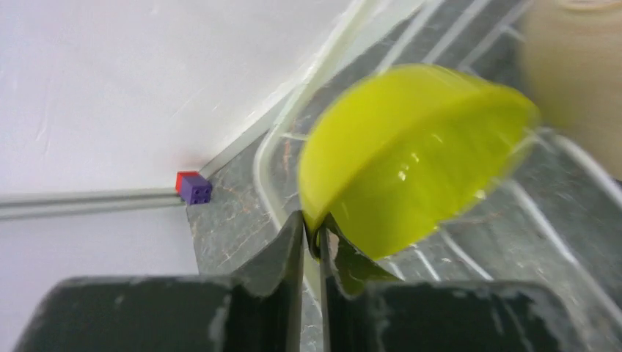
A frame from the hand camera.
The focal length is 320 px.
depth at the spot at 459,51: 9 in.
depth at the spot at 331,53: 12 in.
depth at the green bowl located at 411,154: 7 in.
depth at the spot at 149,240: 22 in.
depth at the spot at 306,298: 4 in.
